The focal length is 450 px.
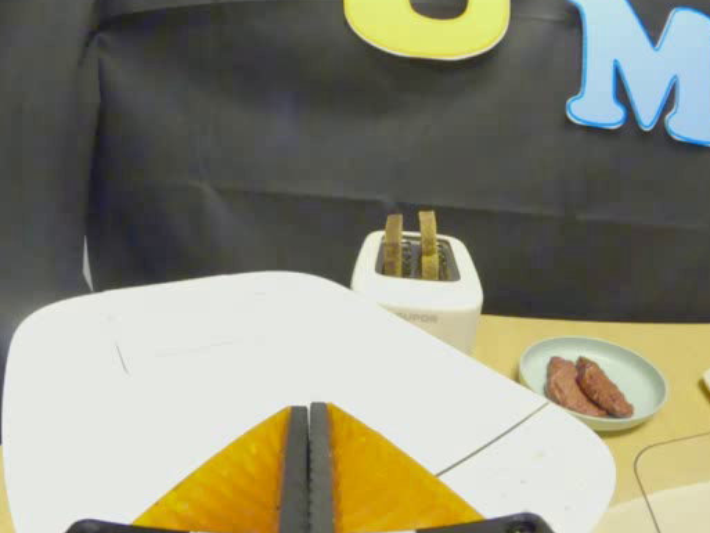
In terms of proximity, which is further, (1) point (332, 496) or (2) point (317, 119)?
(2) point (317, 119)

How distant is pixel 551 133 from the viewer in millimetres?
686

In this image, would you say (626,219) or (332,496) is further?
(626,219)

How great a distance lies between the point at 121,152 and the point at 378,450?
3.001 feet

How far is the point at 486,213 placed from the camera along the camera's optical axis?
75.4 cm

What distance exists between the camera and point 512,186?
0.73m

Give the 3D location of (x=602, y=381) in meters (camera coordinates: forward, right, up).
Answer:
(0.498, 0.326, -0.177)

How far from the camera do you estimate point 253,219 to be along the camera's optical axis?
0.82 m

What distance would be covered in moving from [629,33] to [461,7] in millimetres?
325

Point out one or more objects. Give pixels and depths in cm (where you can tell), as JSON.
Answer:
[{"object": "white toaster", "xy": [417, 290], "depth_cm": 44.9}, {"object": "white rice cooker", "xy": [242, 380]}]

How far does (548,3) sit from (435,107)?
1.062 feet

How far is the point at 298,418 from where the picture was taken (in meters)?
0.14

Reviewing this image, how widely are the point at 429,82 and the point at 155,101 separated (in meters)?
0.54

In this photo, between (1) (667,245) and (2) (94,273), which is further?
(2) (94,273)

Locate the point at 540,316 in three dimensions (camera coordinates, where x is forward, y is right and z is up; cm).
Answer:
(79.9, 35.9, -11.5)

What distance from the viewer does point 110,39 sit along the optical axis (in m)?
0.75

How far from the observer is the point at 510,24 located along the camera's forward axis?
63.4 centimetres

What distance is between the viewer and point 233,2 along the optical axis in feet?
2.26
